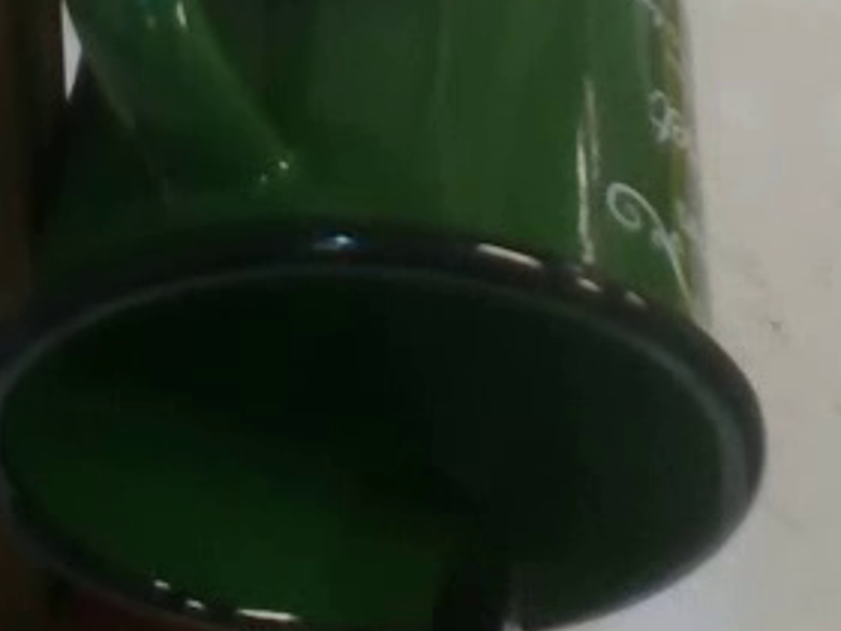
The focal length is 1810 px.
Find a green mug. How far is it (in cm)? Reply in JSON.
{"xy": [358, 317], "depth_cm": 23.7}
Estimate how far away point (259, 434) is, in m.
0.236
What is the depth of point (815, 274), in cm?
50.2
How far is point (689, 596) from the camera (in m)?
0.446
